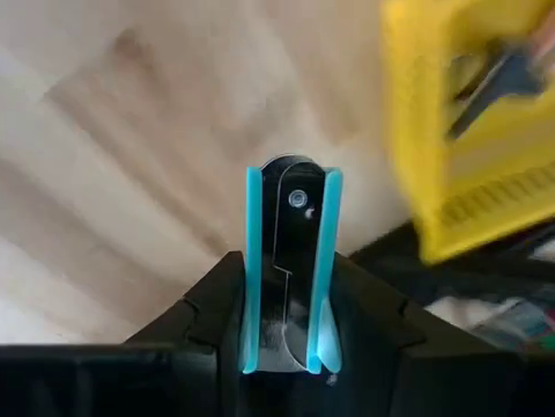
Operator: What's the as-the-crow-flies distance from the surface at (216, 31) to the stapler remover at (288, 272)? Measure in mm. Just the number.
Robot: 105
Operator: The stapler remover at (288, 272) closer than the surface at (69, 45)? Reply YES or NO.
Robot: YES
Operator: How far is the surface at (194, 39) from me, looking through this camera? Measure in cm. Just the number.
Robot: 14.7
